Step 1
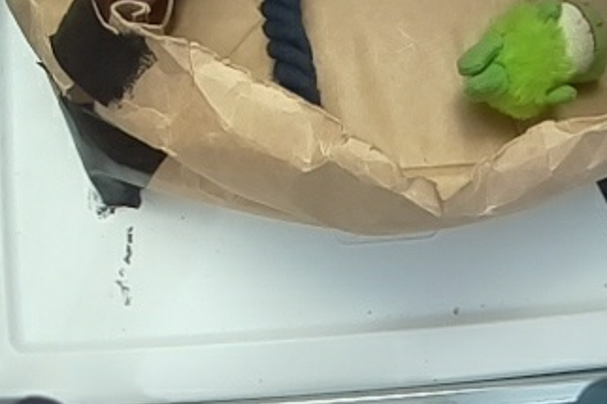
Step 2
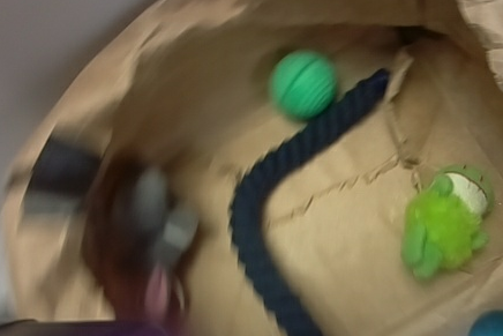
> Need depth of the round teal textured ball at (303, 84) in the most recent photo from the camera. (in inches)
Around 9.1 inches
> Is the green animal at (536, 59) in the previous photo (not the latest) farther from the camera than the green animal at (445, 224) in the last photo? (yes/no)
Yes
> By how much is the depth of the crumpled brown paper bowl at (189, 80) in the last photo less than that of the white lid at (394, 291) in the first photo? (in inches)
2.1 inches
